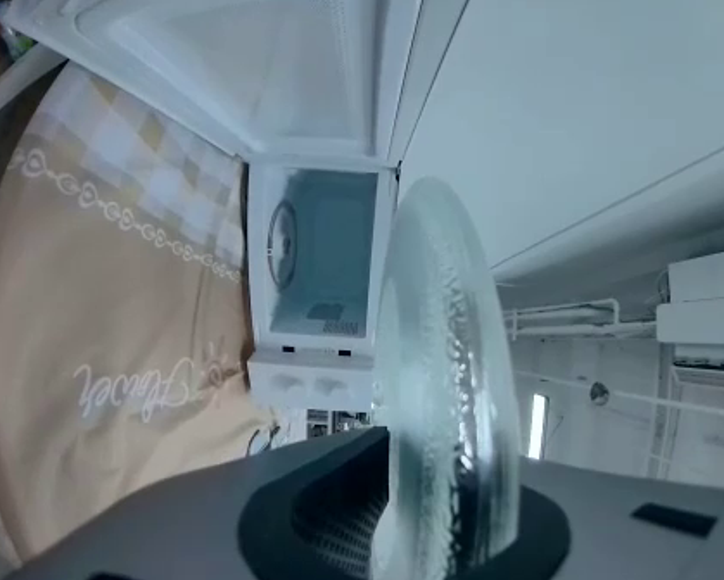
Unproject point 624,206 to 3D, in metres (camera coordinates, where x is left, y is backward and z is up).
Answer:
(-1.292, -0.902, 0.457)

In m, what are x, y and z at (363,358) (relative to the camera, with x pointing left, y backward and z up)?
(-0.002, -0.459, -0.122)

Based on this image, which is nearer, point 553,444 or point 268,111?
point 268,111

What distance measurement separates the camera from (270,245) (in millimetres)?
449

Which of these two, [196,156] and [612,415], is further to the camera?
[612,415]

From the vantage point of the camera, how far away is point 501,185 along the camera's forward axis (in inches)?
40.96

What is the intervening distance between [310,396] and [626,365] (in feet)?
10.512

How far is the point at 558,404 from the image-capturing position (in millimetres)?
2733

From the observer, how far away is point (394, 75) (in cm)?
15.2

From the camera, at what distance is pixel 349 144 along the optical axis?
1.018ft

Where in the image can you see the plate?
(441,373)

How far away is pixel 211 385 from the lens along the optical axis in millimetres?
341

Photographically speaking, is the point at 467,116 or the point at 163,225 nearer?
the point at 163,225

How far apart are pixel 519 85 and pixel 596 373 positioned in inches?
127.58

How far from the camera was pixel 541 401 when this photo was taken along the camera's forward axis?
221.9 centimetres

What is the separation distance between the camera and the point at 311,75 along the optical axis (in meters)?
0.171

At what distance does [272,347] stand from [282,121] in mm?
358

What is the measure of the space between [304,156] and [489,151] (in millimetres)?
811
